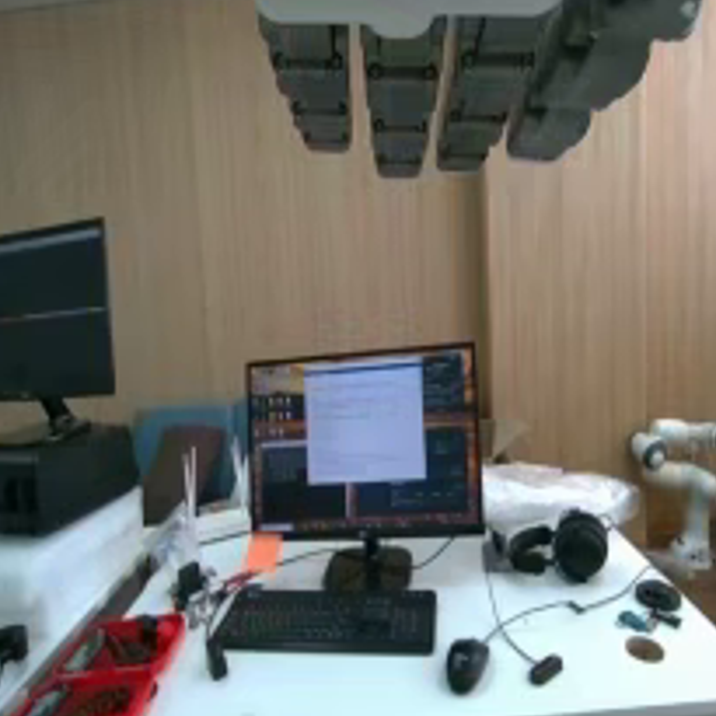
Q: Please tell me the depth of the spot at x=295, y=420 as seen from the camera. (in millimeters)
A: That's 1125mm.
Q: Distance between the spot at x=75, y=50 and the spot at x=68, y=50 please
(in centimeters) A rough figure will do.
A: About 4cm apart.
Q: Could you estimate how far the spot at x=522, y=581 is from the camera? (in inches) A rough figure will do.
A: Looks like 40in.
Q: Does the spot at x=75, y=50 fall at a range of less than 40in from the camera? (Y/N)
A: N.
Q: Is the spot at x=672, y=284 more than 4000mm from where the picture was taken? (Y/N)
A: N.
